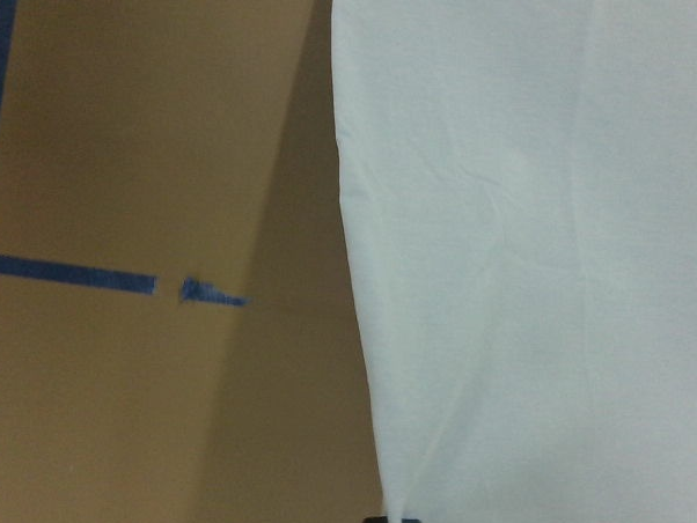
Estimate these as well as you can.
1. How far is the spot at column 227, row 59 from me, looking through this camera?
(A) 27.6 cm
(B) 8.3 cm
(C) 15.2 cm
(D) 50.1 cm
A
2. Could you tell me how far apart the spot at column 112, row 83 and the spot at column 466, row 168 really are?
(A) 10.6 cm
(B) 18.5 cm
B
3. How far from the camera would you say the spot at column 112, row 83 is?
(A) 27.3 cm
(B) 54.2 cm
A
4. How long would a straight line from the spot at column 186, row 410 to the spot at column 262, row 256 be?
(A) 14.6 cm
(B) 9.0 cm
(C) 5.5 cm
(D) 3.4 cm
B
